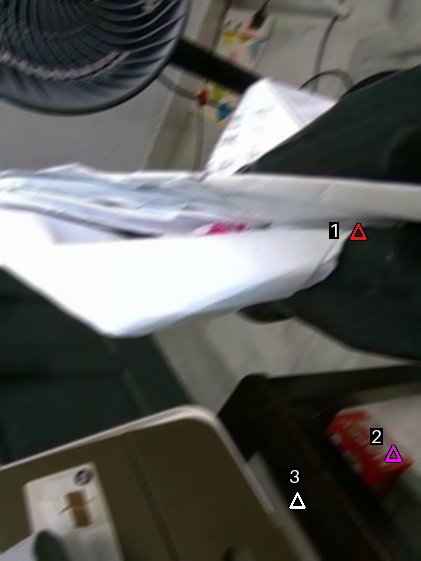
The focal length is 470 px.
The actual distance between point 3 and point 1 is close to 451 mm.
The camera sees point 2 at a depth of 793 mm.
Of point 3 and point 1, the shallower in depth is point 1.
